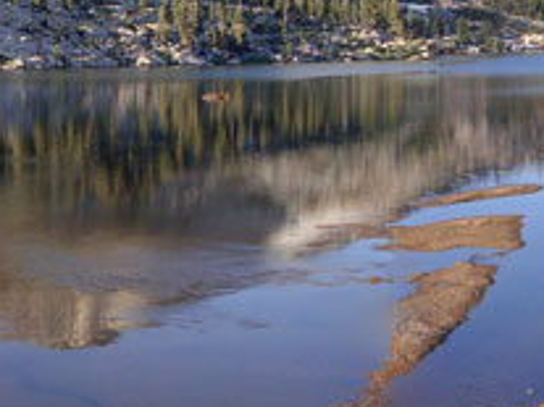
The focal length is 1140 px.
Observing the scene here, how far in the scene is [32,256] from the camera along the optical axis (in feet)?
104

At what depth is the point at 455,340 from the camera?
22.6 meters

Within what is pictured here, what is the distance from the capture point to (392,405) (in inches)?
727

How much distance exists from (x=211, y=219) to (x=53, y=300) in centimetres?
1197

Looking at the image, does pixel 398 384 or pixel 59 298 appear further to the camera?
pixel 59 298

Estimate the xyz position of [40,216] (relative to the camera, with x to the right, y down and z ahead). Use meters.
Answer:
(-7.75, 0.39, 38.44)

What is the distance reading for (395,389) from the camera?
19.3 metres

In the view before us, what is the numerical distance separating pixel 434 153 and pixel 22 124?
32.2 meters

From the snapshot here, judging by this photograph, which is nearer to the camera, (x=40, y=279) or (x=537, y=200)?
(x=40, y=279)

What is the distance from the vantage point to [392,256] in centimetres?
3158

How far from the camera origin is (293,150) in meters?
58.9

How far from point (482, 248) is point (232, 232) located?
25.2 ft

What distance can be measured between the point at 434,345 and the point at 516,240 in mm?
11987

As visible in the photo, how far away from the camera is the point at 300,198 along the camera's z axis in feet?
140

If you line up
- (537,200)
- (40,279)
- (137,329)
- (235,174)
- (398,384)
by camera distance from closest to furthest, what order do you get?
(398,384) < (137,329) < (40,279) < (537,200) < (235,174)

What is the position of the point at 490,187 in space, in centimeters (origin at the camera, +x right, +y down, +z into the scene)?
(848, -67, 4465)

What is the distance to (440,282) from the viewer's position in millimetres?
27703

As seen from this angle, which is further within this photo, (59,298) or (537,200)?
(537,200)

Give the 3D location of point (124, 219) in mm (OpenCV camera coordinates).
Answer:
(-4849, 472, 37805)

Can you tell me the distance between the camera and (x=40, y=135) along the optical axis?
69375 mm

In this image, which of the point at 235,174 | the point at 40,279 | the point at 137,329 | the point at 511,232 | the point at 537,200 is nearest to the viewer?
the point at 137,329

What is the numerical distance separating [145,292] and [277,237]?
796 centimetres

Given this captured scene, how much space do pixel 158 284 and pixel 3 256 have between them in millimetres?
6007
